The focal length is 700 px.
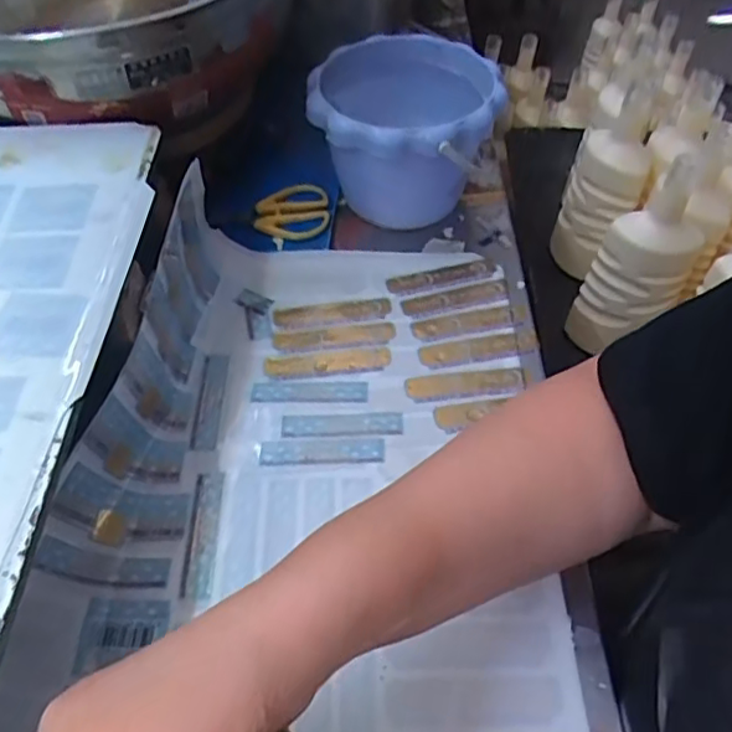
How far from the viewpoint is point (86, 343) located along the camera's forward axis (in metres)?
0.363

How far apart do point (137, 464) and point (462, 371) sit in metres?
0.232

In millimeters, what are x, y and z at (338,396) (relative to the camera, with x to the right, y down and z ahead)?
(-20, 22, 494)

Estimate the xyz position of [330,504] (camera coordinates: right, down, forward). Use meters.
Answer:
(-0.022, 0.087, 0.436)

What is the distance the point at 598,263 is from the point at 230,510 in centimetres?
49.8

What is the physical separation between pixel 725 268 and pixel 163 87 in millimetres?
552

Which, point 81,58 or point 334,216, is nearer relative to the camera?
point 81,58

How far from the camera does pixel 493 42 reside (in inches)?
55.00

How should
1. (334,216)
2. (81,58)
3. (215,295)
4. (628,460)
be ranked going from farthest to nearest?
(334,216) > (215,295) > (81,58) > (628,460)

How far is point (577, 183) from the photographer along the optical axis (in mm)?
840

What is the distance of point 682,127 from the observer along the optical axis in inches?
31.18

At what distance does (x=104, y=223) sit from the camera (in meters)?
0.412

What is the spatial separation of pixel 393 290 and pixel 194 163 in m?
0.180

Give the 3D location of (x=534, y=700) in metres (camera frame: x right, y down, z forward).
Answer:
(0.090, 0.179, 0.373)

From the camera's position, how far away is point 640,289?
743 mm

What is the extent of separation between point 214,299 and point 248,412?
0.344ft

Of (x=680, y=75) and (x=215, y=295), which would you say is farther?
(x=680, y=75)

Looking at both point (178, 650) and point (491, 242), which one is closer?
point (178, 650)

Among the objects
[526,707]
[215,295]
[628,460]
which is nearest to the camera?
[628,460]

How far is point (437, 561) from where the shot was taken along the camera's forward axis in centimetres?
27.8

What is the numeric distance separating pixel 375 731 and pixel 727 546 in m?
0.206

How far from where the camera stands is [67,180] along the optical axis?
440 millimetres

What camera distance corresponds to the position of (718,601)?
263mm
